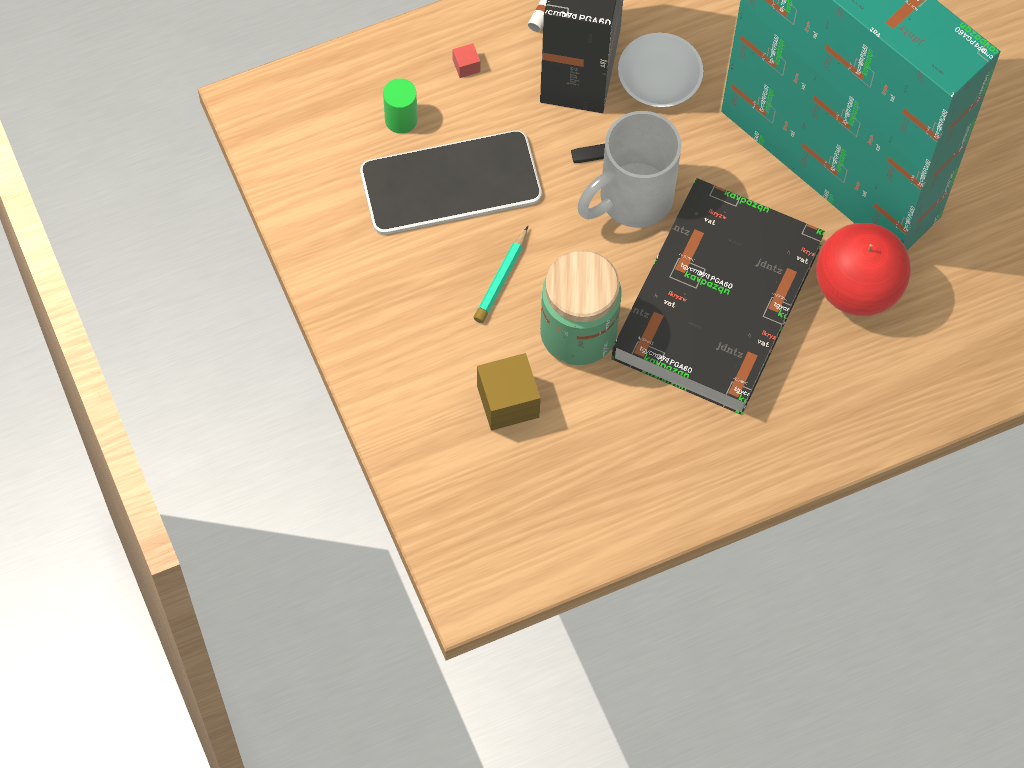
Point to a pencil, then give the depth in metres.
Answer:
(500, 278), 2.356 metres

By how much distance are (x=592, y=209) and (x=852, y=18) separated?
335 mm

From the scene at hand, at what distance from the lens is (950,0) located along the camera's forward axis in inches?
97.92

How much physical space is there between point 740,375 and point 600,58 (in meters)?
0.31

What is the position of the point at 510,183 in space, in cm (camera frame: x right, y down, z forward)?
(-0.1, -18.4, 239.5)

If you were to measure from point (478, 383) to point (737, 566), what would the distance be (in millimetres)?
1029

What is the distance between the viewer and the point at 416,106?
240.1cm

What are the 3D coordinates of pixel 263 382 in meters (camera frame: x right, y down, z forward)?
(-0.318, -0.002, 3.351)

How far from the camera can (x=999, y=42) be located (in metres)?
2.47

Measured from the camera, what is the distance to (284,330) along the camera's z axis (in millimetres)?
3380

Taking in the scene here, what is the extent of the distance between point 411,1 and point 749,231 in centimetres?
132.8

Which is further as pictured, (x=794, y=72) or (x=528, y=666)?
(x=528, y=666)

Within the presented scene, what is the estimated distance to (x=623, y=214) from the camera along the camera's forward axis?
237.1 cm

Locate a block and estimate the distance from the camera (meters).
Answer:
[466, 60], 2.432 meters

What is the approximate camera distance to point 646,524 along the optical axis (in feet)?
7.46

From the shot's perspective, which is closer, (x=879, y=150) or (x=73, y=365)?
(x=73, y=365)

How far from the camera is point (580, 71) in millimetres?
2371

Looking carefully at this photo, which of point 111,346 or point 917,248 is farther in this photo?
point 111,346

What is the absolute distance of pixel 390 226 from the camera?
7.797ft
